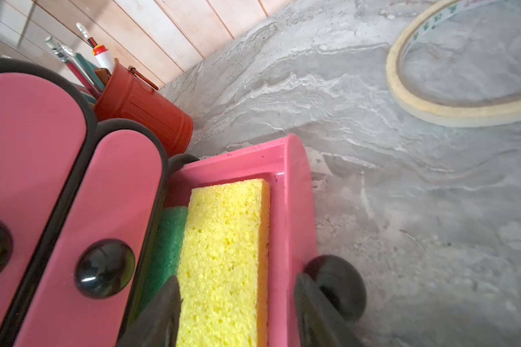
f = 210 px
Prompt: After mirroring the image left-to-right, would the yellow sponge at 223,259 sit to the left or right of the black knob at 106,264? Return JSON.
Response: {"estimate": "left"}

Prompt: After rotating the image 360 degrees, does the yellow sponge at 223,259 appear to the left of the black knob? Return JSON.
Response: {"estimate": "no"}

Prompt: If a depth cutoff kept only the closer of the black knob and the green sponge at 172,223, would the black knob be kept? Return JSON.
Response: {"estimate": "yes"}

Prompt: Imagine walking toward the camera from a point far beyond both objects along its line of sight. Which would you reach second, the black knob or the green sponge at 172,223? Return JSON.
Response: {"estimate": "the black knob"}

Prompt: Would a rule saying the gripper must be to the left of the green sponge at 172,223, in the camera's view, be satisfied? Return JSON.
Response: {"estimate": "no"}

